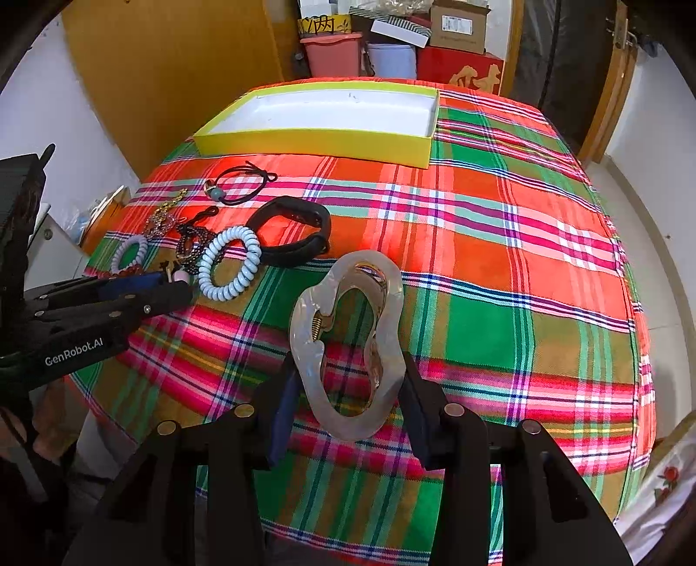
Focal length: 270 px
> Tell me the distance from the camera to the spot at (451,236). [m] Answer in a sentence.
Looking through the camera, the spot at (451,236) is about 0.176 m away.
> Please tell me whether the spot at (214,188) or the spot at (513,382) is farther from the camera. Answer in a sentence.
Checking the spot at (214,188) against the spot at (513,382), the farther from the camera turns out to be the spot at (214,188).
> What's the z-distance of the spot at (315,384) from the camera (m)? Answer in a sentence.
From where the picture was taken, the spot at (315,384) is about 0.104 m away.
